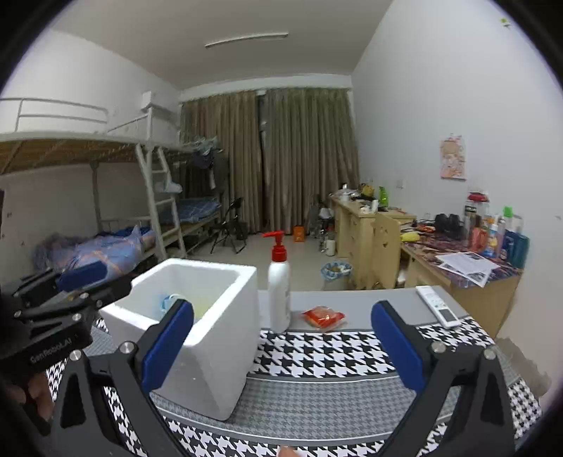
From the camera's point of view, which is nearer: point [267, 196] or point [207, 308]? Point [207, 308]
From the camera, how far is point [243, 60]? 2.6 meters
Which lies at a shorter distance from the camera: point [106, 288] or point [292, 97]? Point [106, 288]
